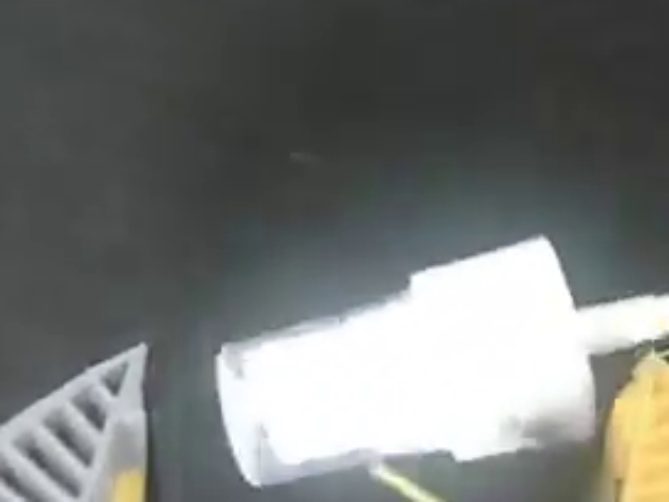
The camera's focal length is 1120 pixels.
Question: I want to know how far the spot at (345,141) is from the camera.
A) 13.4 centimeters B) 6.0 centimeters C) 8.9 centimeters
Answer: A) 13.4 centimeters

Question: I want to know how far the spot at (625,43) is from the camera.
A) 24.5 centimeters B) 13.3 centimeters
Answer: B) 13.3 centimeters

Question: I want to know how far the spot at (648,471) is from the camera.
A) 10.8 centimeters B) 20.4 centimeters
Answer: A) 10.8 centimeters

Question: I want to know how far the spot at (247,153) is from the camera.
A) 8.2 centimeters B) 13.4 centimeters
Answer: B) 13.4 centimeters

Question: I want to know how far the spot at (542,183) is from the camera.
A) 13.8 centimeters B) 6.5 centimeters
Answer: A) 13.8 centimeters

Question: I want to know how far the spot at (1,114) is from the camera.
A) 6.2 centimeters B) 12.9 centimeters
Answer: B) 12.9 centimeters

